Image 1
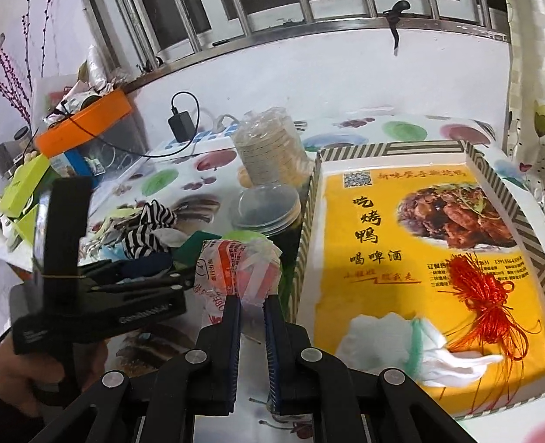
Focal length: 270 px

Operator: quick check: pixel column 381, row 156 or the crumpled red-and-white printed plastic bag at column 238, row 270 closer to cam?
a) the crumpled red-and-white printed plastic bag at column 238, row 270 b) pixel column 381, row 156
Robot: a)
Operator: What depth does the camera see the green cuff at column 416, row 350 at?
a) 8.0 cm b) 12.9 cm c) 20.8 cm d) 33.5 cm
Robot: b)
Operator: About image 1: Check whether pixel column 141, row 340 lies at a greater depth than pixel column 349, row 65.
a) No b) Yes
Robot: a)
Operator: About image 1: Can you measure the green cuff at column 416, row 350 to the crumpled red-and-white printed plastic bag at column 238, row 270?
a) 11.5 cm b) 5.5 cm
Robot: a)
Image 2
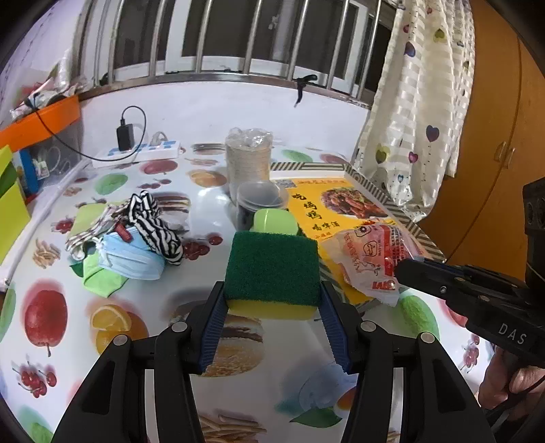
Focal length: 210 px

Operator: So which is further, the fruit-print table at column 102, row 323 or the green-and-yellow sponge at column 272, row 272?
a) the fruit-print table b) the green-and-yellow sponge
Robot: a)
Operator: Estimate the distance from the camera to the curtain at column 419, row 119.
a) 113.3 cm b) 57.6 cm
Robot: b)
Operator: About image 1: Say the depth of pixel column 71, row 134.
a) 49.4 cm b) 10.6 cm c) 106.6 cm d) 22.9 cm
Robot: a)
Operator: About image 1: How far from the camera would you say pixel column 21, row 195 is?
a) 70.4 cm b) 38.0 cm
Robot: b)
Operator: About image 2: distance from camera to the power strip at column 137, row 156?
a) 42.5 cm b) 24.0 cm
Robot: a)
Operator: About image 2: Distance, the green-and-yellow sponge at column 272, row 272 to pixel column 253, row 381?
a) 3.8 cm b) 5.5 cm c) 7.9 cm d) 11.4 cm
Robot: d)
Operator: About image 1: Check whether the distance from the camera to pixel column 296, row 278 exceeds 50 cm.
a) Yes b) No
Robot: b)
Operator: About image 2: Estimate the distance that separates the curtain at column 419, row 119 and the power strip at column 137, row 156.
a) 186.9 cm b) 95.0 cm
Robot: b)
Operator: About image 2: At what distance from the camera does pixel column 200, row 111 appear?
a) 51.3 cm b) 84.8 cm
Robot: a)
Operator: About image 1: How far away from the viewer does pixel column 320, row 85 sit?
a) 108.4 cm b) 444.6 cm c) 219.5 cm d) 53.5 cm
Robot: d)
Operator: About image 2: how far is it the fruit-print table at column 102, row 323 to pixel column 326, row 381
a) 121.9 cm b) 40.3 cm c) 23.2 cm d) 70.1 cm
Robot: c)
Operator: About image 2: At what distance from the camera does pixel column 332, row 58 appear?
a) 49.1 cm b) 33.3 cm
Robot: a)
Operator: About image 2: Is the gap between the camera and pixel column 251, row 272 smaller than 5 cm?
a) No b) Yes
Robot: a)
